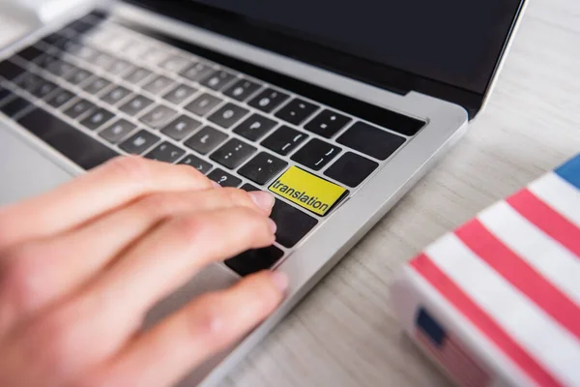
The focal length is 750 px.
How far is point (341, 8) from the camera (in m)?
0.387
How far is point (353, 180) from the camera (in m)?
0.343
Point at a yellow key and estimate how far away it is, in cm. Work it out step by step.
Location: (307, 191)
Opposite edges: (275, 181), (338, 199)
Apparent span = √((338 - 275)² + (199 - 181)²) = 66 px
True span ≈ 3.0 cm
Distance from the camera = focal length × true span / apparent span = 750 × 3.0 / 66 = 34.1 cm
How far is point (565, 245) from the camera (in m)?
0.272
